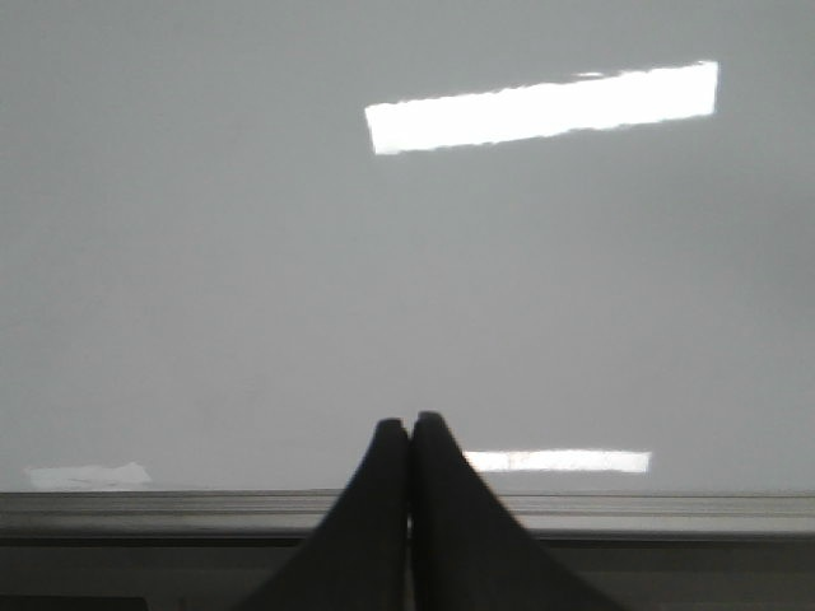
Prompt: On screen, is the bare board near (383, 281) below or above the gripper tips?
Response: Above

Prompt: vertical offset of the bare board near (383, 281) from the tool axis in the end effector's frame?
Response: 3.9 cm down

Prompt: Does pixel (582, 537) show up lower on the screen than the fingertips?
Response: Yes

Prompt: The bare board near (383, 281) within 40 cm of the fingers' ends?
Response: Yes

